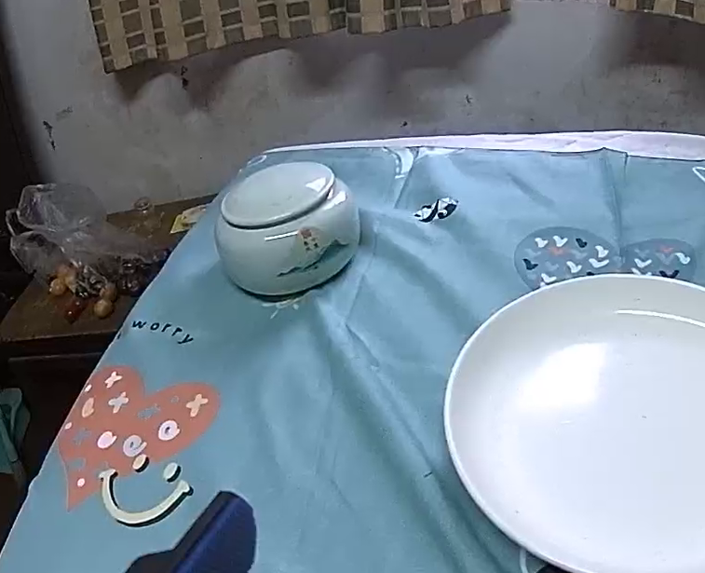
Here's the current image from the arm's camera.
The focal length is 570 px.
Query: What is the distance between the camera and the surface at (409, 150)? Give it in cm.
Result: Depth: 70.8 cm.
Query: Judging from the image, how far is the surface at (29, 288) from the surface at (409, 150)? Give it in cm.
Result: Roughly 103.0 cm in a straight line.
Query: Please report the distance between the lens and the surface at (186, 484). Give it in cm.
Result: Approximately 37.4 cm.
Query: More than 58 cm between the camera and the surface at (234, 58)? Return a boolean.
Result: True
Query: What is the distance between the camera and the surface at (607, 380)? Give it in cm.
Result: Somewhere near 36.4 cm.
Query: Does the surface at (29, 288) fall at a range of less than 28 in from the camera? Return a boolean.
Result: False
